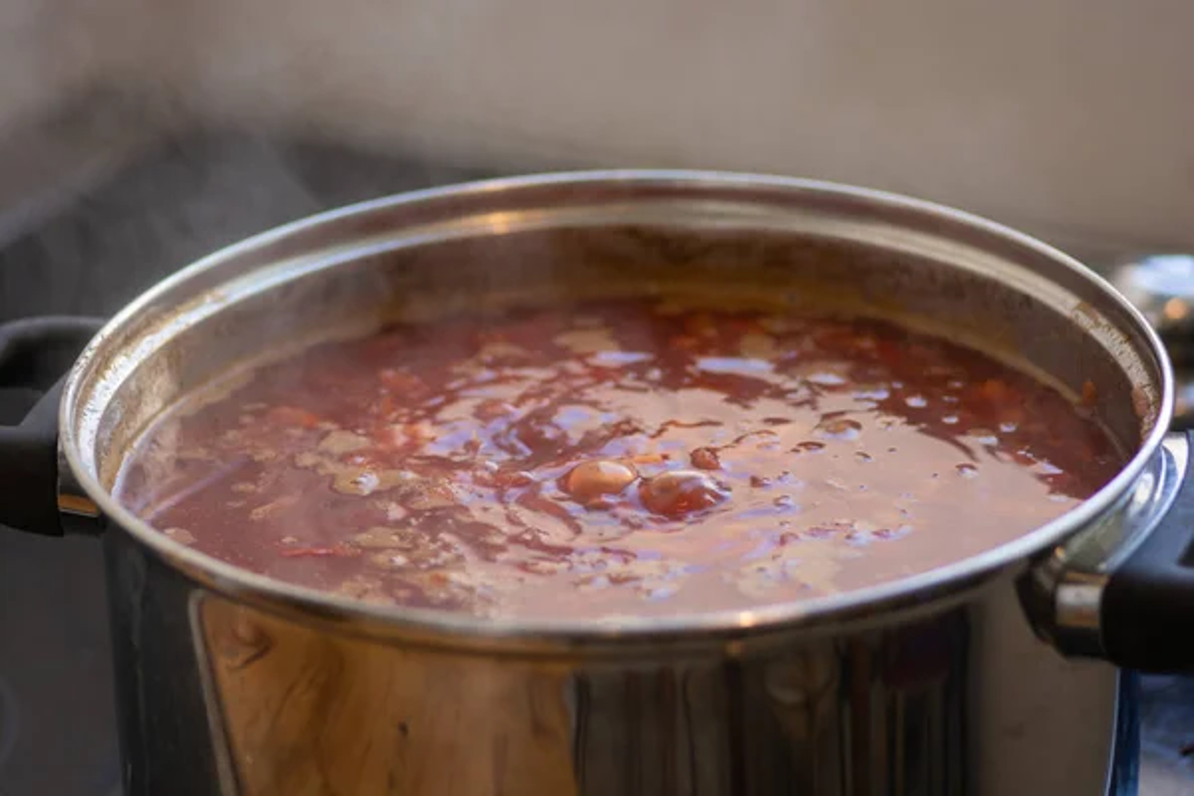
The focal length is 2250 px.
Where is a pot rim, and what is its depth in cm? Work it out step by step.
Location: (625, 623)
Endpoints: (76, 480), (1167, 424)
Size in the image = √((1167 - 76)² + (480 - 424)²) = 1092 px
Actual size ≈ 24.5 cm
Distance = focal length · actual size / size in the image = 2250 · 24.5 / 1092 = 50.5 cm
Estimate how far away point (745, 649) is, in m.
0.50
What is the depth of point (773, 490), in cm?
65.4
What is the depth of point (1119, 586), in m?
0.53
